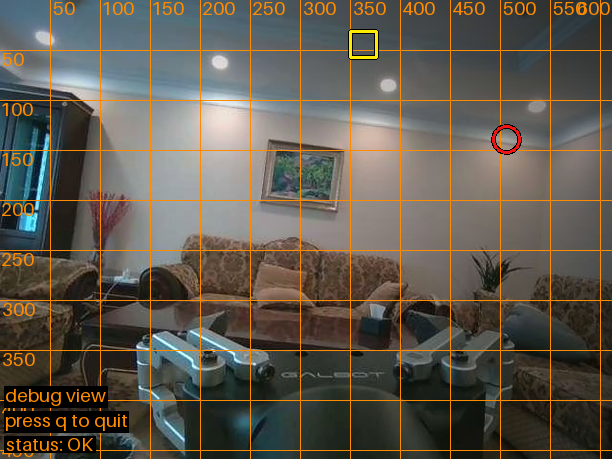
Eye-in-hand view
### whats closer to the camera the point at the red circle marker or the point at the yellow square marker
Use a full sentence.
Measured from the camera, the closer of the point at the red circle marker and the point at the yellow square marker is the point at the yellow square marker.

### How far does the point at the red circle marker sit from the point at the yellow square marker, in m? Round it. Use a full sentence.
Going straight from the point at the yellow square marker to the point at the red circle marker covers 2.1 m.

